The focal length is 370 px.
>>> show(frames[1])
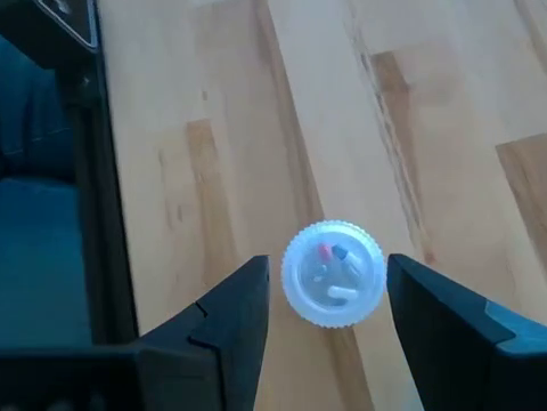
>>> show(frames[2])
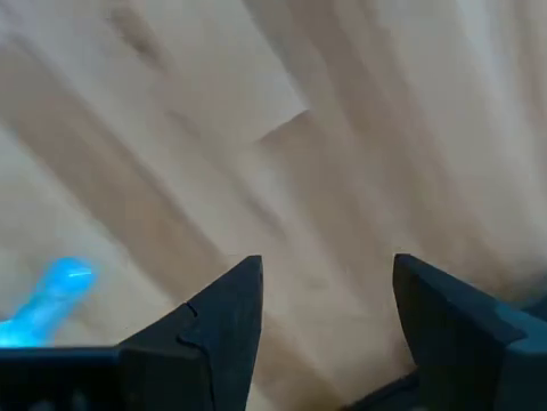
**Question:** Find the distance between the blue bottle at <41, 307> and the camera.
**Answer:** 22.2 centimetres

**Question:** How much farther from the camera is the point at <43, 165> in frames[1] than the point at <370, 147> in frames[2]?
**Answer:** 25.2 centimetres

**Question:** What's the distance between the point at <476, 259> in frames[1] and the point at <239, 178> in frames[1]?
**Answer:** 11.6 centimetres

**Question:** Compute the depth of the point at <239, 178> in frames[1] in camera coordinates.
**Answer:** 18.2 centimetres

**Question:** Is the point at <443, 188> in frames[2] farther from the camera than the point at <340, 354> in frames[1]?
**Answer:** yes

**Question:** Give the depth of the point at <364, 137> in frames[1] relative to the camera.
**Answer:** 17.8 centimetres

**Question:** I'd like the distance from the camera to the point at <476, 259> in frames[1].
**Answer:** 15.9 centimetres

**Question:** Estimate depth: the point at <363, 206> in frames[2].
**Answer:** 21.5 centimetres

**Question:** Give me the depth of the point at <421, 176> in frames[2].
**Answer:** 21.0 centimetres

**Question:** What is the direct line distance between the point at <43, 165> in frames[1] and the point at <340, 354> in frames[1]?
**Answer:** 43.6 centimetres

